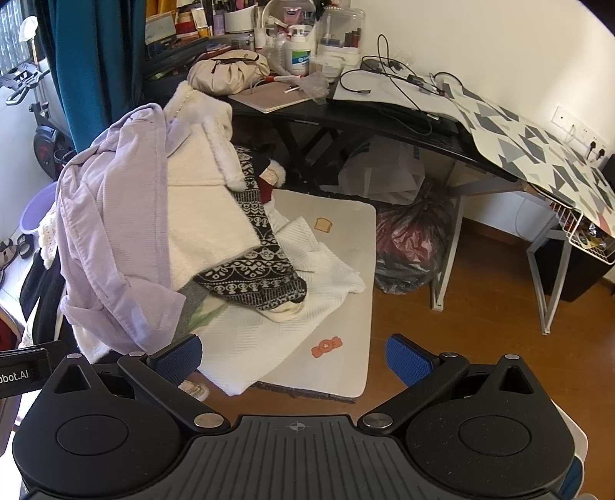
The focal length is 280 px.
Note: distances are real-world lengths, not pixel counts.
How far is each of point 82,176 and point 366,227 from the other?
2.126 ft

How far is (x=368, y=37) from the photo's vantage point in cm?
77.1

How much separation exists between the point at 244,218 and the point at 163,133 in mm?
258

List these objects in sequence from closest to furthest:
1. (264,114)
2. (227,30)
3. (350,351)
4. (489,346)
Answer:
1. (350,351)
2. (264,114)
3. (227,30)
4. (489,346)

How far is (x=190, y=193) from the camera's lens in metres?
0.49

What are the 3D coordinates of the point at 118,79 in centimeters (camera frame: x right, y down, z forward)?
(-48.9, -53.4, 57.3)

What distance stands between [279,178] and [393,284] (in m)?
0.66

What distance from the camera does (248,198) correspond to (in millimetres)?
567

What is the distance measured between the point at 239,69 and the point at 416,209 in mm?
810

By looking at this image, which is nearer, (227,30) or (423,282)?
(227,30)

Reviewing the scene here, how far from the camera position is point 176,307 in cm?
43.8

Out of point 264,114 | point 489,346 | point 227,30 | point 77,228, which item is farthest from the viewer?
point 489,346

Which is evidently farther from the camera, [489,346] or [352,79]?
[489,346]

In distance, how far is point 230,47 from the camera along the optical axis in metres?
0.71

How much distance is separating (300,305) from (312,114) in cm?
44.4

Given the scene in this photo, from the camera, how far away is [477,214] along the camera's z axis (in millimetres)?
1294

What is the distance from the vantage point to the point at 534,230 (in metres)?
1.22

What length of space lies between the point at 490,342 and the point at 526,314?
0.34m

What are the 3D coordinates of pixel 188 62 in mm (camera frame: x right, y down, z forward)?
(-319, -631, 679)

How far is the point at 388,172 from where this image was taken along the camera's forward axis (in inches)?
37.11

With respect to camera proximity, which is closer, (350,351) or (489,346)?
(350,351)

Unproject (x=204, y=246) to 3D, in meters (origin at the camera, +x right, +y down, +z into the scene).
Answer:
(-0.148, -0.036, 0.475)

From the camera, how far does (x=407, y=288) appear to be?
43.87 inches
